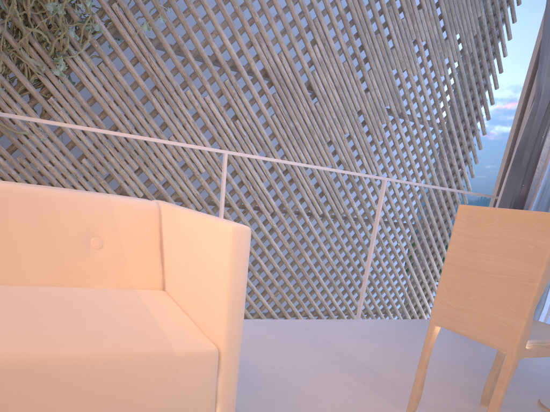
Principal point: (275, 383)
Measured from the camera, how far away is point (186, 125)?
258 cm

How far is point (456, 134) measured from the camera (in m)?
3.75

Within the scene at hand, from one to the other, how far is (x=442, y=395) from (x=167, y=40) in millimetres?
3816

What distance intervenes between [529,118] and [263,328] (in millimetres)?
1169

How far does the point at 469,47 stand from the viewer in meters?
3.36

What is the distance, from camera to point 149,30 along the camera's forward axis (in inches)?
87.7

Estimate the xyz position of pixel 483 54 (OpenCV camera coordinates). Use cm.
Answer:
(163, -257, 345)

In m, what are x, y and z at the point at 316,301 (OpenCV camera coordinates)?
(0.34, -0.68, 3.64)

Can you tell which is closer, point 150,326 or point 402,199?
point 150,326

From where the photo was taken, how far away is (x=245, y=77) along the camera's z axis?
2637mm

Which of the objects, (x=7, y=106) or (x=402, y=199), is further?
(x=402, y=199)

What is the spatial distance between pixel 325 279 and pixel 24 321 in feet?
10.7

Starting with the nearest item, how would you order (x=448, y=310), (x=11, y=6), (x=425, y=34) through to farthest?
(x=448, y=310), (x=11, y=6), (x=425, y=34)

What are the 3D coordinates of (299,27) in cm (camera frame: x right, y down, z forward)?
(15, -217, 269)

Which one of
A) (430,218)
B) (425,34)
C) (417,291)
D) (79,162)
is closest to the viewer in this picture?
(79,162)

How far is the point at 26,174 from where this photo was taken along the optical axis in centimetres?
228

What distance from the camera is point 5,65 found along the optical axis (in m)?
2.13

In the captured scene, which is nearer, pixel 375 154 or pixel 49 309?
pixel 49 309

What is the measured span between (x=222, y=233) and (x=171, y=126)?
246 centimetres

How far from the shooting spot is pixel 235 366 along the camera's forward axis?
561mm

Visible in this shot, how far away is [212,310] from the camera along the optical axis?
57cm

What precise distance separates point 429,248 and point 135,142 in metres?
2.66

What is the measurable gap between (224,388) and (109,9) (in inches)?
102
